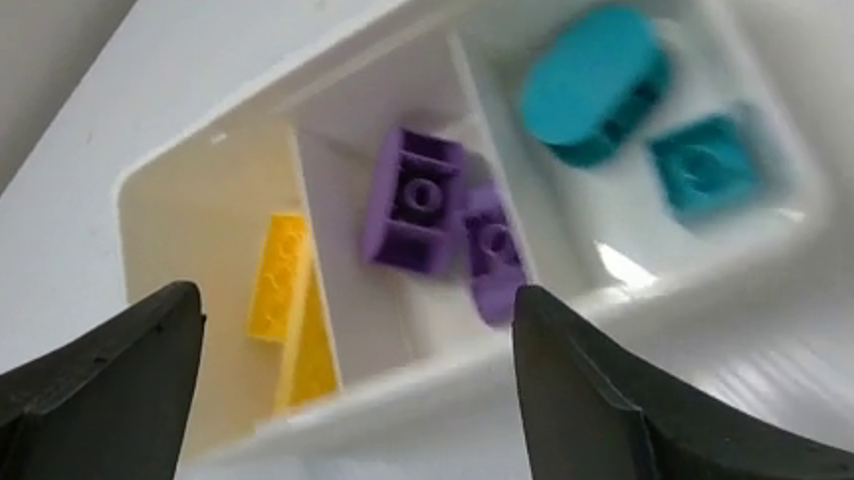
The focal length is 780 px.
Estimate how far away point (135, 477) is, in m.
0.11
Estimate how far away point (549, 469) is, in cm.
11.6
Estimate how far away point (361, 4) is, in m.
0.43
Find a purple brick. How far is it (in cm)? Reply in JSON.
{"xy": [417, 187], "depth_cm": 33.1}
